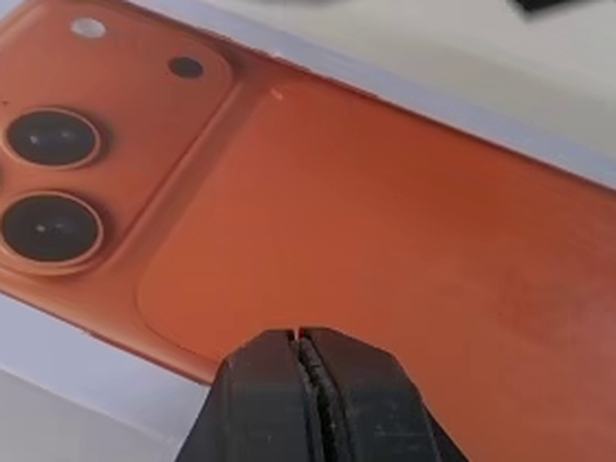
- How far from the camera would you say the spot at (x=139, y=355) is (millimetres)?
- 115 mm
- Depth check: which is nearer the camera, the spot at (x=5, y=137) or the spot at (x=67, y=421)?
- The spot at (x=67, y=421)
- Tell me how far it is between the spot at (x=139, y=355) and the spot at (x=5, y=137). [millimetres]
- 49 mm
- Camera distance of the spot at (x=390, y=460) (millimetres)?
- 68 mm
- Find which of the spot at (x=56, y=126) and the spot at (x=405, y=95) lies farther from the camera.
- The spot at (x=405, y=95)
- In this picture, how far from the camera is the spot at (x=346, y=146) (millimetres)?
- 164 mm
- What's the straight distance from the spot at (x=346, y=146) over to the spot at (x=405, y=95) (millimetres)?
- 22 mm
